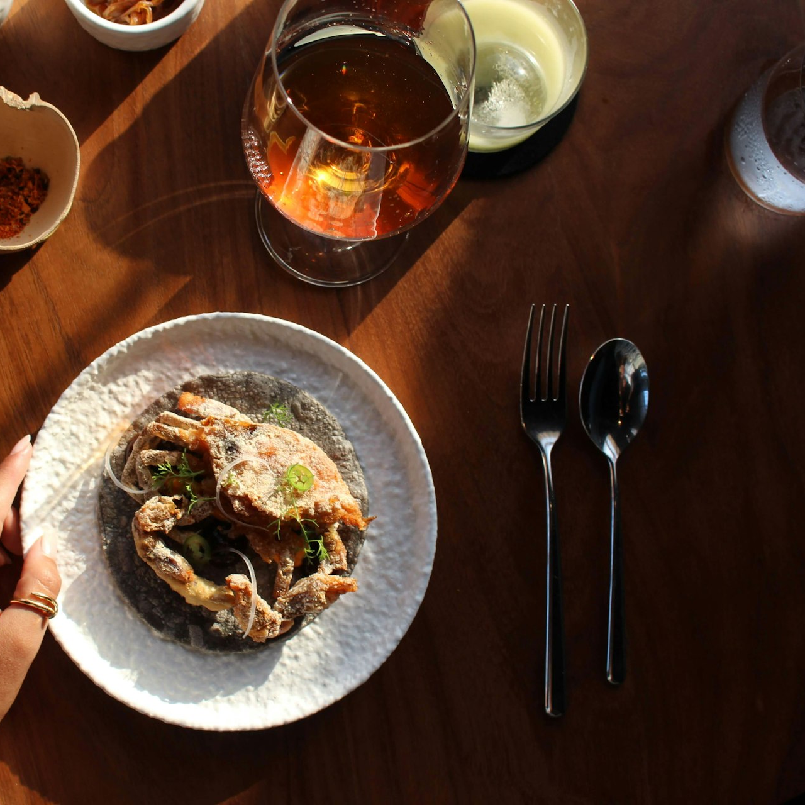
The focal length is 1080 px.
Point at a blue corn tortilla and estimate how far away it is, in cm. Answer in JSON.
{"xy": [126, 507], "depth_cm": 52.5}
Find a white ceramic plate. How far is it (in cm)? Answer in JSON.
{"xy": [319, 642], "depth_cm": 52.2}
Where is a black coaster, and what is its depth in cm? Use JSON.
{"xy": [521, 149], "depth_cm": 56.0}
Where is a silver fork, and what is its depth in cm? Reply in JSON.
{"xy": [547, 434], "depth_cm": 54.5}
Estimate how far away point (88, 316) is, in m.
0.546
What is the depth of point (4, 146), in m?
0.550
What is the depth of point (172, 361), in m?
0.534
